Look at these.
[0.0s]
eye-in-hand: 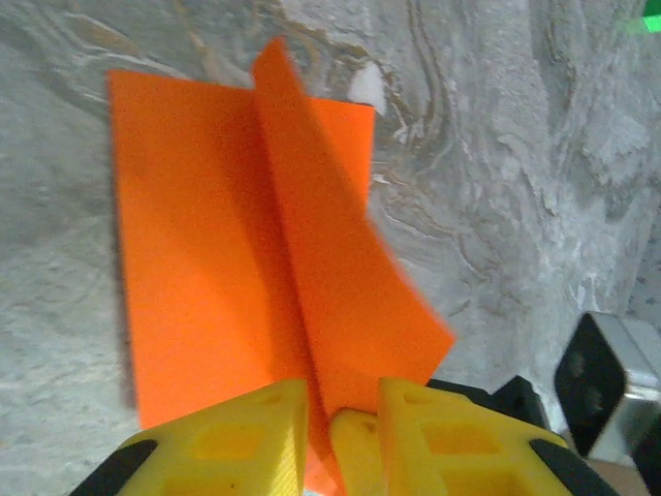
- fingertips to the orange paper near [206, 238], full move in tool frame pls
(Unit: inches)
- 1.7 in to the left, 0.8 in up, 1.9 in forward.
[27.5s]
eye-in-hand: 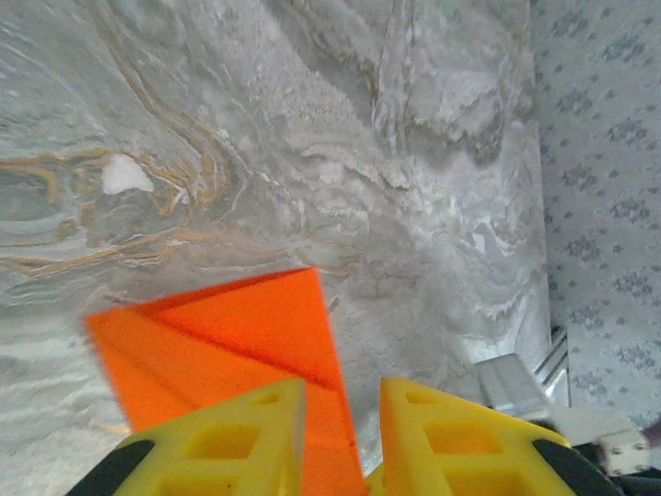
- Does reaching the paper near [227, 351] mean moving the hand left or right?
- Left.
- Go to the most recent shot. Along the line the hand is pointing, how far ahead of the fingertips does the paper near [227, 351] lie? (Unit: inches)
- 2.3 in.
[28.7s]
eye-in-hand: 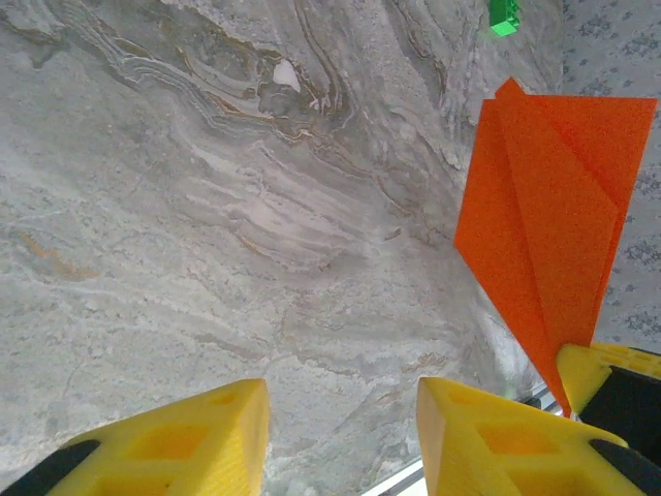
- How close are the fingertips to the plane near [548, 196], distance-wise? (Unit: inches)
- 8.1 in.
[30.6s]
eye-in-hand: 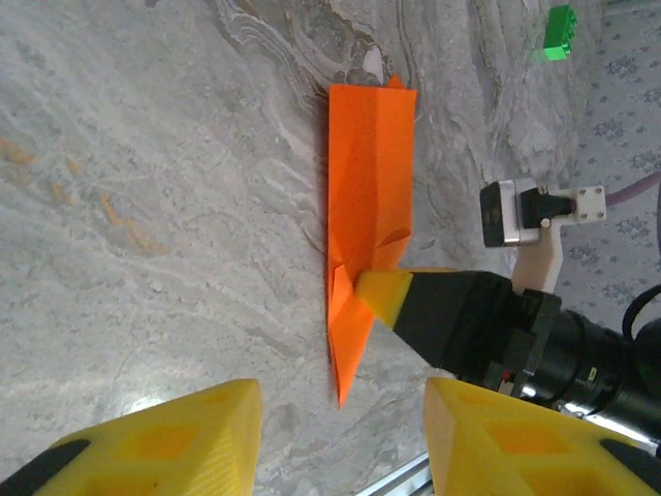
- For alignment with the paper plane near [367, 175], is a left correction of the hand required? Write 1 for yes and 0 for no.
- 0
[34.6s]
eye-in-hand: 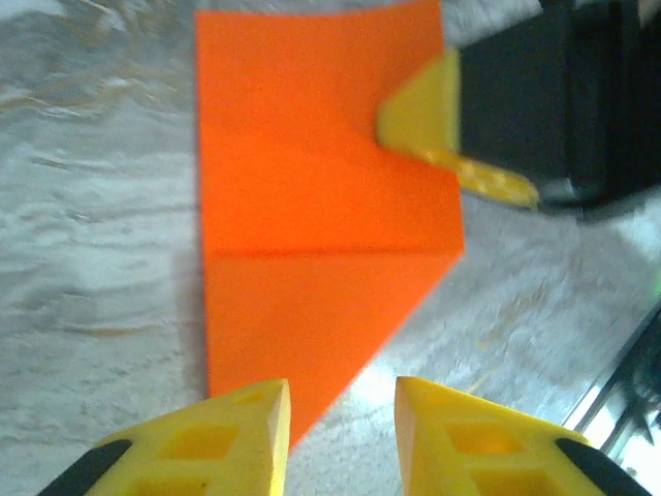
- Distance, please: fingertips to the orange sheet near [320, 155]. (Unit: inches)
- 3.9 in.
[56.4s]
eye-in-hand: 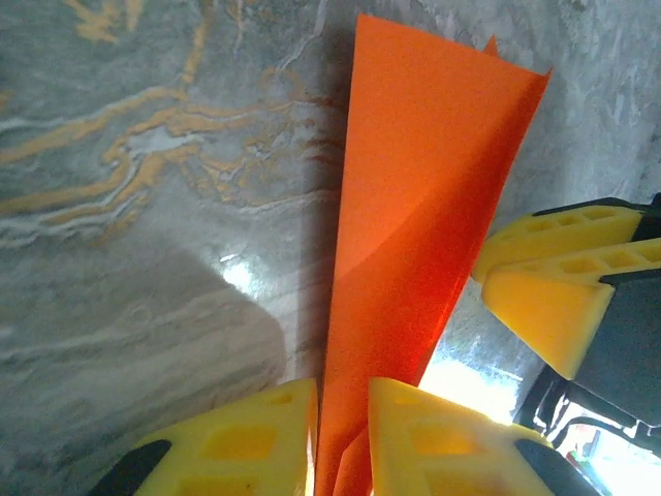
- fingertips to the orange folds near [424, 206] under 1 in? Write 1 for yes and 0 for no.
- 0
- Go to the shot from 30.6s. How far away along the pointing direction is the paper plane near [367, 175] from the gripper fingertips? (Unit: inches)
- 6.7 in.
